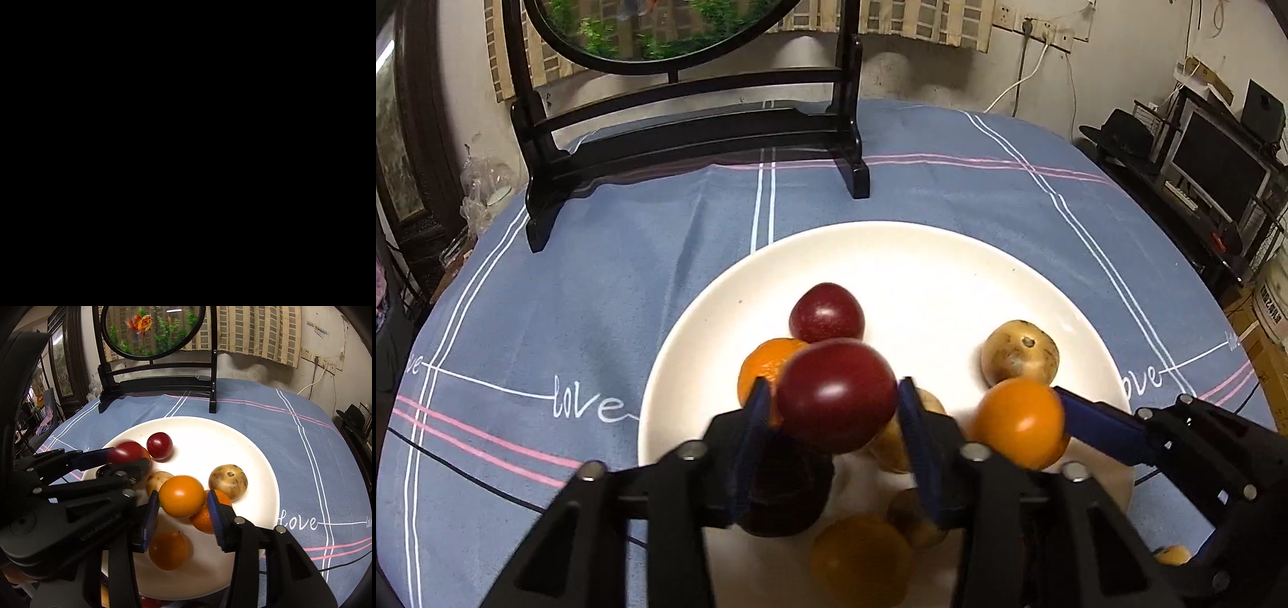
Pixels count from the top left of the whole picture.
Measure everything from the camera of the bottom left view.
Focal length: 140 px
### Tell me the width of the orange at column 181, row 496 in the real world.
3.4 cm

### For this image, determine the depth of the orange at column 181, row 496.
9.6 cm

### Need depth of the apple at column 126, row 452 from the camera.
14.5 cm

